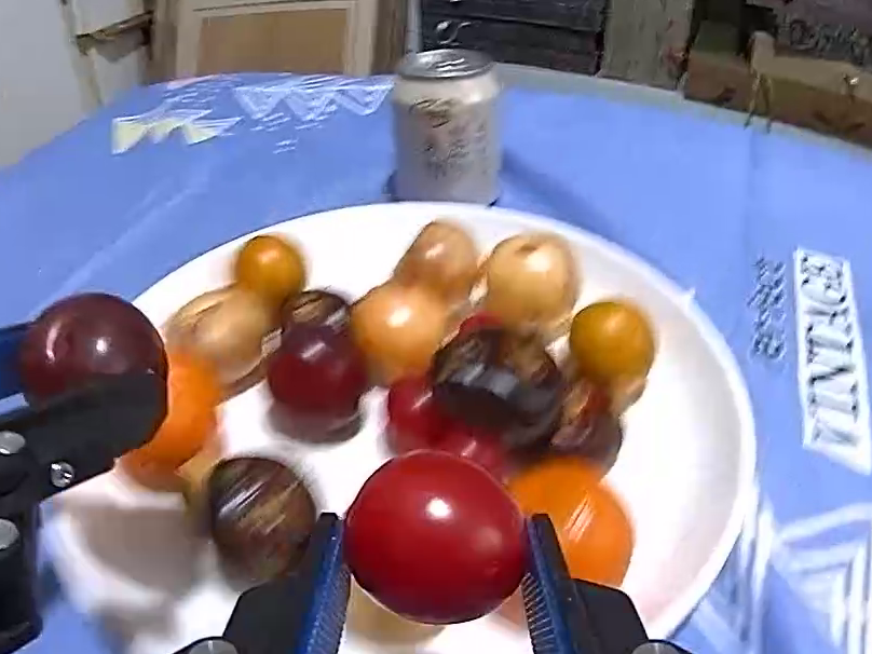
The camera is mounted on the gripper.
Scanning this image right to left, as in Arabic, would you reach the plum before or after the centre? after
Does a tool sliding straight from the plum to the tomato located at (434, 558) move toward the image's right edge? yes
